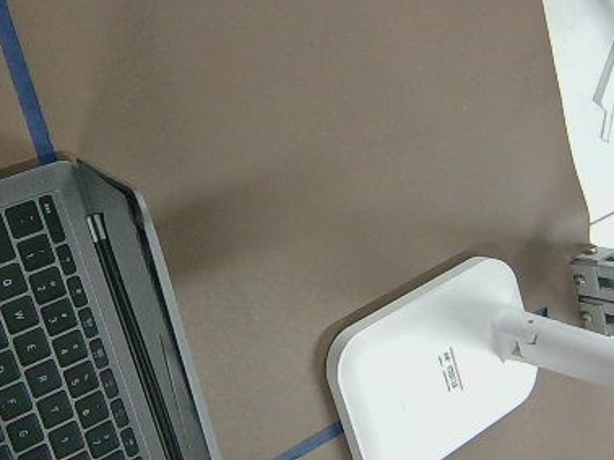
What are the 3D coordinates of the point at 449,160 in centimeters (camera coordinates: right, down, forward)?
(10.4, -5.2, 56.2)

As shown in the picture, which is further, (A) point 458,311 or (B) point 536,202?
(B) point 536,202

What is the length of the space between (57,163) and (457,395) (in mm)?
330

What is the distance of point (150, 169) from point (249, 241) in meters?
0.080

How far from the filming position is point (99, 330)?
427 millimetres

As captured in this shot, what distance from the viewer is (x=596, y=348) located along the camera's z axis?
1.648 ft

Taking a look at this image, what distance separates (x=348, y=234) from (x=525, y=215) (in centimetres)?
16.9

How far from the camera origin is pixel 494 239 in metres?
0.592

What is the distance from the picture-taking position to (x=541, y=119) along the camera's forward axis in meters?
0.610

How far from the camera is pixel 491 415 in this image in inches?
22.99

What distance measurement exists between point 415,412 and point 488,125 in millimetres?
220

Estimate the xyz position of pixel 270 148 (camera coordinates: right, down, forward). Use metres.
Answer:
(-0.024, -0.052, 0.483)

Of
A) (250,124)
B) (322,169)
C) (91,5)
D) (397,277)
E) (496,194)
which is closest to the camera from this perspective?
(91,5)

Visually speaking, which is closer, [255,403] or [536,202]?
[255,403]

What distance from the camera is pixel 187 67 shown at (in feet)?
1.472

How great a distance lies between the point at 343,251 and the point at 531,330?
5.81 inches

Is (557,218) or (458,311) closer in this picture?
(458,311)

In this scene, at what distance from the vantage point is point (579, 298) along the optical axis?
0.641 m

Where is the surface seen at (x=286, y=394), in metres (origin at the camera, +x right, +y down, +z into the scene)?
(-0.014, 0.109, 0.504)

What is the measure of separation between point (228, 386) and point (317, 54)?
0.222 metres

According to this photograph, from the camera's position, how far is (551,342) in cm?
52.8

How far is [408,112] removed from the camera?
53.9 cm

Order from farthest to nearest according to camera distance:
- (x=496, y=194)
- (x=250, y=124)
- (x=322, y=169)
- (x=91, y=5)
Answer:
(x=496, y=194), (x=322, y=169), (x=250, y=124), (x=91, y=5)
